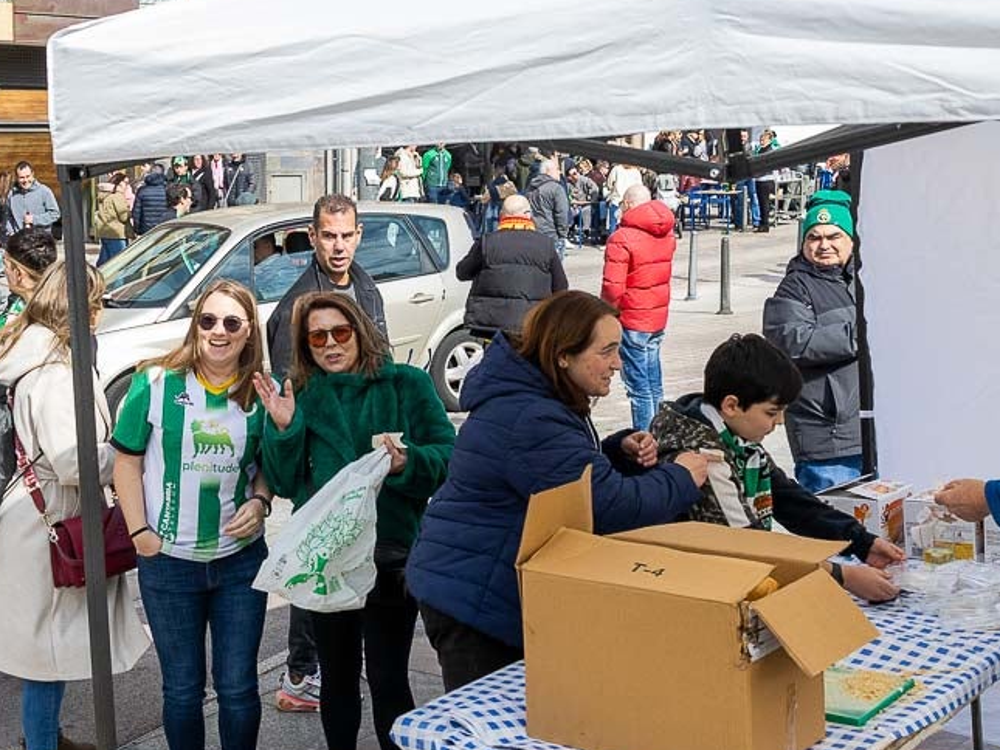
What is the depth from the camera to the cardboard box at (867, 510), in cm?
485.2
